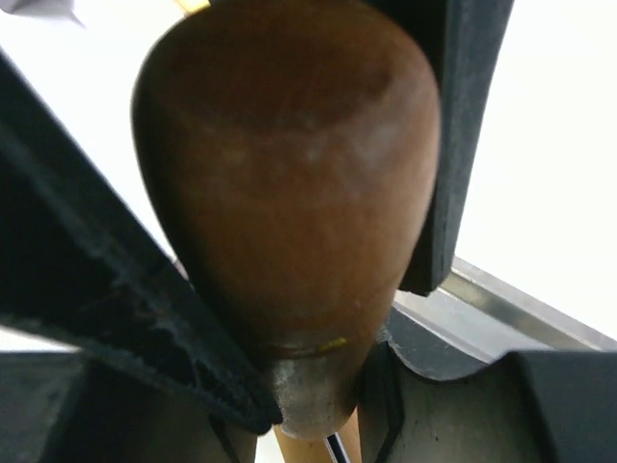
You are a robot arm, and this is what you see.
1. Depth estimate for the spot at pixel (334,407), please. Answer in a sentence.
The camera's distance to the spot at pixel (334,407) comes out to 8.7 centimetres.
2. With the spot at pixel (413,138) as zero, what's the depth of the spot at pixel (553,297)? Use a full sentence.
The additional distance from the camera to the spot at pixel (553,297), beyond the spot at pixel (413,138), is 21.1 centimetres.
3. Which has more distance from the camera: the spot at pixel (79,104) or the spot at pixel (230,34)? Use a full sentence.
Comparing the spot at pixel (230,34) with the spot at pixel (79,104), the object at greater depth is the spot at pixel (79,104).
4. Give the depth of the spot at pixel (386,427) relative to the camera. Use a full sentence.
In this image, the depth of the spot at pixel (386,427) is roughly 7.2 centimetres.
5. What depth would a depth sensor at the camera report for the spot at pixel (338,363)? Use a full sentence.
The range from the camera to the spot at pixel (338,363) is 6.7 centimetres.
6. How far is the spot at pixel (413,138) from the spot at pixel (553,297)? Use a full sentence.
The real-world distance between the spot at pixel (413,138) and the spot at pixel (553,297) is approximately 25.7 centimetres.
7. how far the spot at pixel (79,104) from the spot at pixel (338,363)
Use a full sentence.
The spot at pixel (79,104) and the spot at pixel (338,363) sit about 34.1 centimetres from each other.
